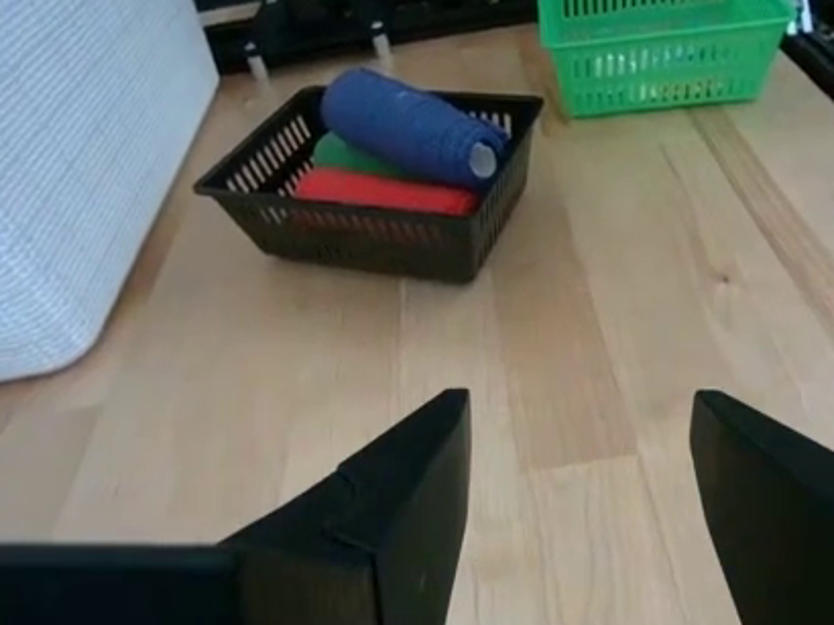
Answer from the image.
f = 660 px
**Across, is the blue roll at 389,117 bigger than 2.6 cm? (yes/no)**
Yes

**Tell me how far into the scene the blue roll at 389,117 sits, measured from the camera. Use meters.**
Its depth is about 0.335 m.

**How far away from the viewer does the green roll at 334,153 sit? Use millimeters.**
About 372 mm from the camera.

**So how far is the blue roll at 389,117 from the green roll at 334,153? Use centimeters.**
Roughly 5.4 cm in a straight line.

